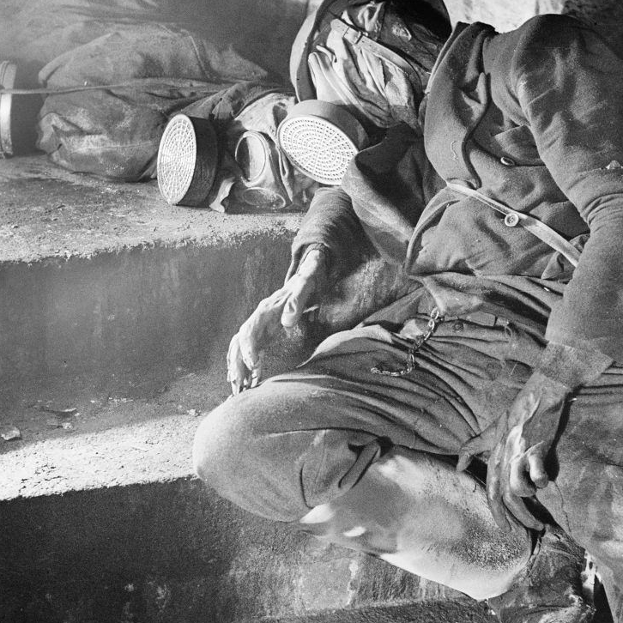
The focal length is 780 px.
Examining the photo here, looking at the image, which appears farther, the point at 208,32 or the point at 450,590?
the point at 208,32

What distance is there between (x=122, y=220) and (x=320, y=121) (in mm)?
957

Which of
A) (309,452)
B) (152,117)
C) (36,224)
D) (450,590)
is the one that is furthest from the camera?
(152,117)

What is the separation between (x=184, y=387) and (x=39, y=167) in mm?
1560

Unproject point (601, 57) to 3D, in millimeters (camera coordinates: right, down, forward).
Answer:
(784, -684, 2096)

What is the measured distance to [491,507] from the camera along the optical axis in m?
2.17

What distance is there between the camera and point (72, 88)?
3934 mm

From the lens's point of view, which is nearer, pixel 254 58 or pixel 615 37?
pixel 615 37

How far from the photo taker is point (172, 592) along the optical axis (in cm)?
250

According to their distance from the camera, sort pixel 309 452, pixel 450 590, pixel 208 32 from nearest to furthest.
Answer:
pixel 309 452 < pixel 450 590 < pixel 208 32

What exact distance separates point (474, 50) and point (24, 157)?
2619mm

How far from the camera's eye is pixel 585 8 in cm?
331

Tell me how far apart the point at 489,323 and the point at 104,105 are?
2.43m

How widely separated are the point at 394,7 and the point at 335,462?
1.67 meters

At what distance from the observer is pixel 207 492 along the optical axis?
2414 mm

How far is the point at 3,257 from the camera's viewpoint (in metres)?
2.87

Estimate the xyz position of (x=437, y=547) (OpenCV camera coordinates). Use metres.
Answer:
(0.37, 0.70, 2.31)

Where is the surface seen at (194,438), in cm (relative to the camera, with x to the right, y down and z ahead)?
(-38, 41, 254)

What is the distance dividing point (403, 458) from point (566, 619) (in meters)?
0.67

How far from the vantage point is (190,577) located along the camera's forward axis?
8.23ft

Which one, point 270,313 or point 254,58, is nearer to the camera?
point 270,313

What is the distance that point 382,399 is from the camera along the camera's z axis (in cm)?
234

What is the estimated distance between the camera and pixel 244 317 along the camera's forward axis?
3316mm
